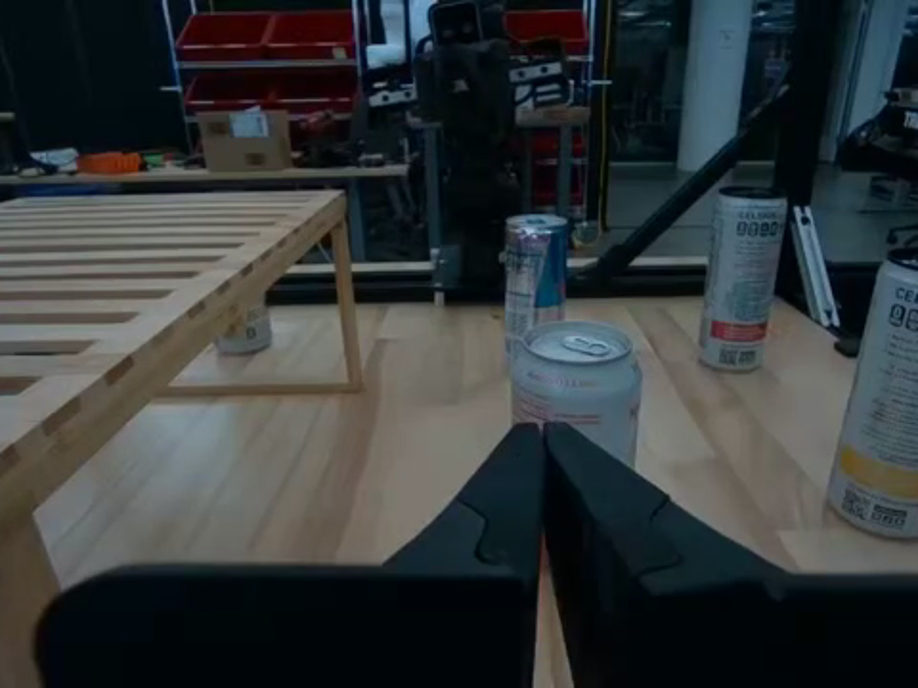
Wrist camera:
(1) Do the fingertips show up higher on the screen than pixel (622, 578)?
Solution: yes
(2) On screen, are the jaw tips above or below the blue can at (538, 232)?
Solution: below
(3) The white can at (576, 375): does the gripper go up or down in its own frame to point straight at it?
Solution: down
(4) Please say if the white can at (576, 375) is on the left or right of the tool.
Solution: right
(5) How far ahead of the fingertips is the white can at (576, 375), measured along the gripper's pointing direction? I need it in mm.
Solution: 168
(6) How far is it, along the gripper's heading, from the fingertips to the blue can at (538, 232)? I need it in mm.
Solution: 388
